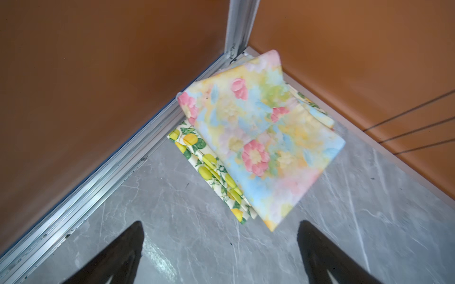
I'm curious how wide the cloth seen at <275, 148> is.
203 mm
Tell me how far into the scene the cloth seen at <275, 148> sits, measured from the camera.
244 mm
